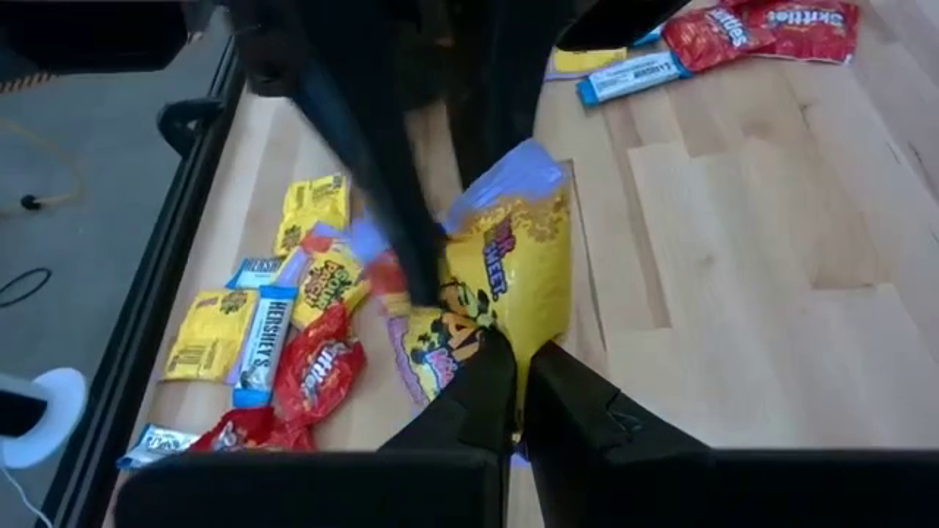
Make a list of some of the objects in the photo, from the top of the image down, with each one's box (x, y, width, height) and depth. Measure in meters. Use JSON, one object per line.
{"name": "red Skittles bag", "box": [742, 0, 118, 65], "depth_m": 0.387}
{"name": "red Skittles bag", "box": [663, 6, 112, 67], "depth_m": 0.409}
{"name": "blue Hershey's candy bar", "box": [577, 51, 116, 55], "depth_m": 0.407}
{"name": "red Skittles bag", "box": [274, 304, 91, 124], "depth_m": 0.334}
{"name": "white round device", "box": [0, 368, 87, 101], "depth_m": 1.448}

